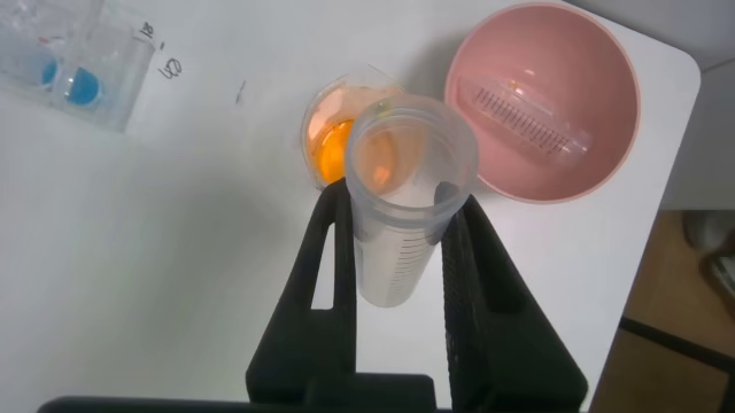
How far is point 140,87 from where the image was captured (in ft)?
1.05

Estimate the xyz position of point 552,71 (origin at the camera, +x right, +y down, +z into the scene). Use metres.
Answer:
(0.159, -0.118, 0.313)

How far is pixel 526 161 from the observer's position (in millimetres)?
328

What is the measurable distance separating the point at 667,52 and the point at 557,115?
0.14 metres

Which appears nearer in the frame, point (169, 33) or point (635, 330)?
point (169, 33)

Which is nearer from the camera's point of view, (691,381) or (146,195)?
(146,195)

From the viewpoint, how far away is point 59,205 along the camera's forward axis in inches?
12.49

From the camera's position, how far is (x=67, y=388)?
12.49 inches

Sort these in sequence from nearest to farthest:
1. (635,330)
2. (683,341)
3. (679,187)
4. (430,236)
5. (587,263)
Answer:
(430,236) → (587,263) → (679,187) → (683,341) → (635,330)

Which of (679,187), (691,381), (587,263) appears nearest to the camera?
(587,263)

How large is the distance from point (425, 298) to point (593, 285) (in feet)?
0.53

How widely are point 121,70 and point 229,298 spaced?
0.21m

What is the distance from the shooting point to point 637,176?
0.35 m

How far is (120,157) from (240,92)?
118mm

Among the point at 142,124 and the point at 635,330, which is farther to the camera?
the point at 635,330

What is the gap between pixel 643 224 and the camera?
35.3 cm

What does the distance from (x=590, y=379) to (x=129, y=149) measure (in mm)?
468

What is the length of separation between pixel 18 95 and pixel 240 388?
316 millimetres

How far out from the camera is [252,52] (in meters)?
0.33

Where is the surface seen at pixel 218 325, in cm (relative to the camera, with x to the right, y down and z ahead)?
(-12.8, 10.1, 32.5)

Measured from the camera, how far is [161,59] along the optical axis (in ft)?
1.06

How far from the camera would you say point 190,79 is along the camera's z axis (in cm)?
32.4

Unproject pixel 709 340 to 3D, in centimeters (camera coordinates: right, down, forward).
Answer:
(101.8, 38.3, 109.2)
